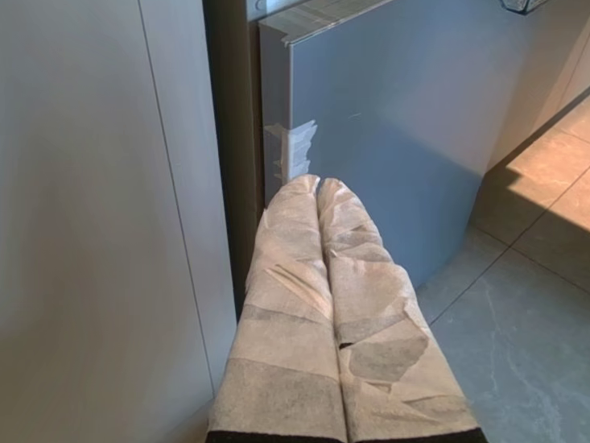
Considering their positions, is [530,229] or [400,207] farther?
[530,229]

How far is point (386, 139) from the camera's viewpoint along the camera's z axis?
754 mm

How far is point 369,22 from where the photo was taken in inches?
22.84

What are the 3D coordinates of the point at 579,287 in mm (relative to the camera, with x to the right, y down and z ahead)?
(690, 162, 1327)

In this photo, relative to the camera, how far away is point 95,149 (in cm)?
50.5

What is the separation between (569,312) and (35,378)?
3.809 feet

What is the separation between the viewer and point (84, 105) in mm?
473

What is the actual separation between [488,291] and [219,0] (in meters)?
1.022

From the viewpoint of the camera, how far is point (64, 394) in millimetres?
667

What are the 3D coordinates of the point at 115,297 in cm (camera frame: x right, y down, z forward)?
(-22.3, 9.3, 64.0)

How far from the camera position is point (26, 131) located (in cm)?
44.3

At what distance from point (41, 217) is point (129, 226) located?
11.0cm

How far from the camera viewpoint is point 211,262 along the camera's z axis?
0.755m

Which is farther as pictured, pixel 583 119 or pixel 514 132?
pixel 583 119

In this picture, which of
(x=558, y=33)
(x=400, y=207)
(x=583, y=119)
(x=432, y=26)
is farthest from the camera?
(x=583, y=119)

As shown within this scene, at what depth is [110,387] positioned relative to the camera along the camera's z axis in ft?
2.396

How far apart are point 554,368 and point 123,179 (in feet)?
3.389

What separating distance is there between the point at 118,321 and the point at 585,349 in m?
1.036

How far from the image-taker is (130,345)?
2.346ft

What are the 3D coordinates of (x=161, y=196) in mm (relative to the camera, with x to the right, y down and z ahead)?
(-157, -30, 608)

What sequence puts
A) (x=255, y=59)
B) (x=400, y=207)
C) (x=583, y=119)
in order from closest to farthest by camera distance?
(x=255, y=59), (x=400, y=207), (x=583, y=119)

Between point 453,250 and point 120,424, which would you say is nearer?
point 120,424

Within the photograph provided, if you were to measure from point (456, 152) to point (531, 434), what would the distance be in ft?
1.904
